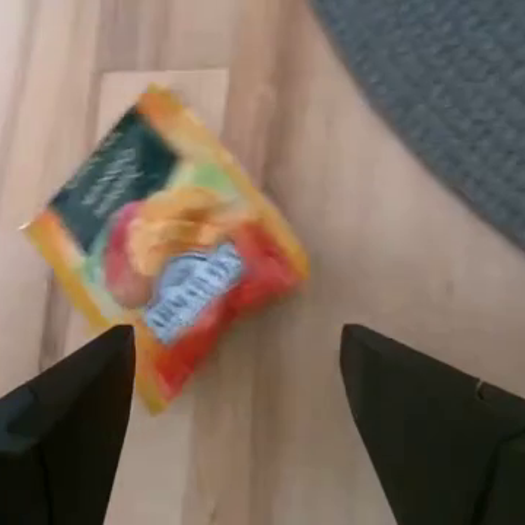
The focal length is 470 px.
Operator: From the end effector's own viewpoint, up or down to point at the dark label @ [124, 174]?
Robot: Head up to aim at the dark label @ [124, 174].
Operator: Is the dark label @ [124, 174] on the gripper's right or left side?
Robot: Going by the photo, left.
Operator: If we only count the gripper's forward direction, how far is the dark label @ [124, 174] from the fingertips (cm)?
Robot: Around 4.1 cm forward.
